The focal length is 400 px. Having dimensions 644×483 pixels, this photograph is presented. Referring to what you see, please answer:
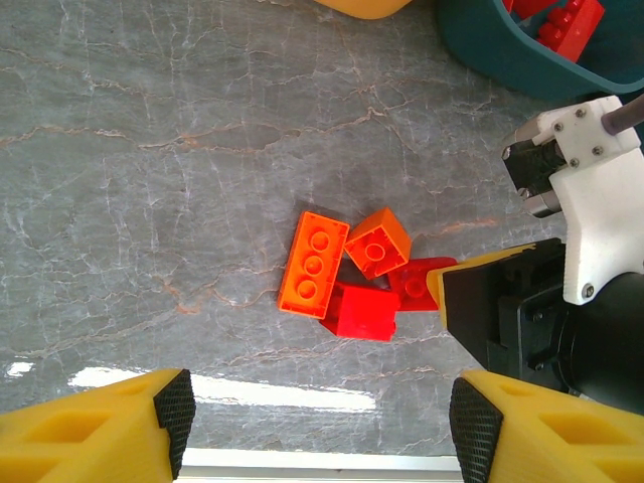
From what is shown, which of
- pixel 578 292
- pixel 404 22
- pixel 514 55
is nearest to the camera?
pixel 578 292

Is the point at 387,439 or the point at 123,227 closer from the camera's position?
the point at 123,227

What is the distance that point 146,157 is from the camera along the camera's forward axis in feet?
0.749

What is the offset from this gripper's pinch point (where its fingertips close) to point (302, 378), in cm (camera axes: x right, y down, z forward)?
(-1.1, 5.8, 17.5)

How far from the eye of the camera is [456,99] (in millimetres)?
296

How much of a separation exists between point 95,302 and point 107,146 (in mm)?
89

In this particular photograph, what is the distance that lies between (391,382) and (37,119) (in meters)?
0.279

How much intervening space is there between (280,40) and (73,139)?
5.34 inches

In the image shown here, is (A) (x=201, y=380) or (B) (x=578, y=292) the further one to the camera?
(A) (x=201, y=380)

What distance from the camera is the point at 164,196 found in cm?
23.3

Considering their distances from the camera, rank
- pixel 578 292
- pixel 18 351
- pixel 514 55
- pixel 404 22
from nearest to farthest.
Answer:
1. pixel 578 292
2. pixel 18 351
3. pixel 514 55
4. pixel 404 22

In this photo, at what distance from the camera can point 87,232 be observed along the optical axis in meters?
0.221

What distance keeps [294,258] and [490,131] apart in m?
0.188

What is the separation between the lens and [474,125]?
0.993 ft

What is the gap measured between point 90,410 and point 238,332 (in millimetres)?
185

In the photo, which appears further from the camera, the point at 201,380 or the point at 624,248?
the point at 201,380

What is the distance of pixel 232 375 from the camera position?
253 millimetres

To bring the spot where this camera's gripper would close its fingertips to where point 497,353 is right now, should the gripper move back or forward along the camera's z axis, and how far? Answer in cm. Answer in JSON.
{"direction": "forward", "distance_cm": 7.7}

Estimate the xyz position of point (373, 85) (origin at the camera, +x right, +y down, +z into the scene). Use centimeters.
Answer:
(3.9, -10.9, 27.3)

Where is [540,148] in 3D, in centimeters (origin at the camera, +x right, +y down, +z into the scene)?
(8.9, -3.7, 15.6)

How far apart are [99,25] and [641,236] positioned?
0.925 feet

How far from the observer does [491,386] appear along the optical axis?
0.080m

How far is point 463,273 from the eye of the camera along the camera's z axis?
20.3cm

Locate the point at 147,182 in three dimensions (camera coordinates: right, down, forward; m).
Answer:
(-0.099, -0.035, 0.229)

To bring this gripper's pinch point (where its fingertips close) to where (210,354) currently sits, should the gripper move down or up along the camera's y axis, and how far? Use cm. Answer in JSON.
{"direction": "down", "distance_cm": 3.6}

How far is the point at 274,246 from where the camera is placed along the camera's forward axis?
25.6cm

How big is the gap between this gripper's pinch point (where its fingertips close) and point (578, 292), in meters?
0.116
